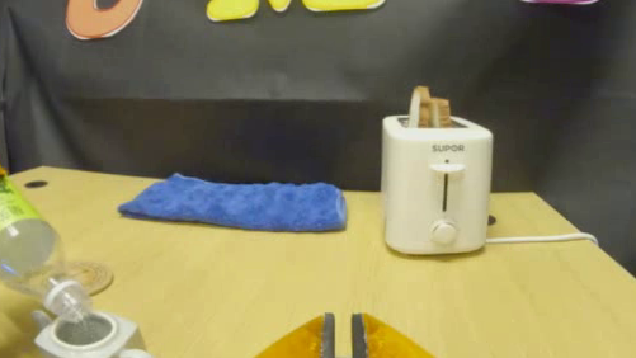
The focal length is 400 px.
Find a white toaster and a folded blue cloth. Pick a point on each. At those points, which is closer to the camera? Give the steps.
White toaster: pixel (438, 185), depth ≈ 43.1 cm
Folded blue cloth: pixel (234, 203), depth ≈ 58.4 cm
Depths: 43.1 < 58.4
Answer: white toaster
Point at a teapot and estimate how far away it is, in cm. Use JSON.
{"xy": [92, 351], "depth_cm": 16.3}
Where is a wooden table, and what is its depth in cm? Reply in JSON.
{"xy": [550, 333], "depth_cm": 27.2}
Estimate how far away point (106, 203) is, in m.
0.589
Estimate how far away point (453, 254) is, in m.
0.454
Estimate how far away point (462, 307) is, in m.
0.331
